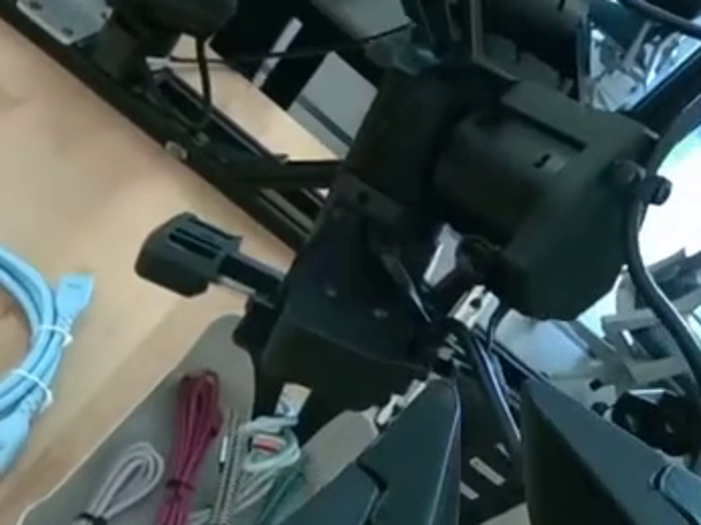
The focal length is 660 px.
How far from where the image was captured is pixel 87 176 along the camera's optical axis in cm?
53.8

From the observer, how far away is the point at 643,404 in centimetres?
63.3

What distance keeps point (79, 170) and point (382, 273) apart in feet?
1.15

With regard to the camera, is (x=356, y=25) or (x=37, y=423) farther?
(x=356, y=25)

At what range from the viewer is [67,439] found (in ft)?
1.33

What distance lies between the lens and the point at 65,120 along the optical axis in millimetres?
561

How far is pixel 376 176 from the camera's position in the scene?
0.28 meters

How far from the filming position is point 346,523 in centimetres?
6.1

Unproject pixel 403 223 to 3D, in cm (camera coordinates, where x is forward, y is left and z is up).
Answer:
(27.5, -2.3, 1.6)

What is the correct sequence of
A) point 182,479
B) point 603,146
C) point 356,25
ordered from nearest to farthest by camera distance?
point 603,146 < point 182,479 < point 356,25

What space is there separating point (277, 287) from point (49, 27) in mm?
416

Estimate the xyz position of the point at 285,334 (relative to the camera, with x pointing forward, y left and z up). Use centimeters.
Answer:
(26.3, 2.5, -2.9)

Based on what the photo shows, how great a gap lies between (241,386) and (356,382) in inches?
7.95

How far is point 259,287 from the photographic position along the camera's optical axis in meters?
0.31

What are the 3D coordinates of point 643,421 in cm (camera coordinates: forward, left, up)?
(62.4, -29.5, -16.0)

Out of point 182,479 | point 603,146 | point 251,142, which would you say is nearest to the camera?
point 603,146

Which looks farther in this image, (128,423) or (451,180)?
(128,423)

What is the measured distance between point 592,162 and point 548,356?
2.42 meters

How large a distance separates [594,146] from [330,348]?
0.12 metres

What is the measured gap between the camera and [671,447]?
602 mm

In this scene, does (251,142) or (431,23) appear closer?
(431,23)

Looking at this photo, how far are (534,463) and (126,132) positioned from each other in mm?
565

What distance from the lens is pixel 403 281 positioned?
0.885 feet
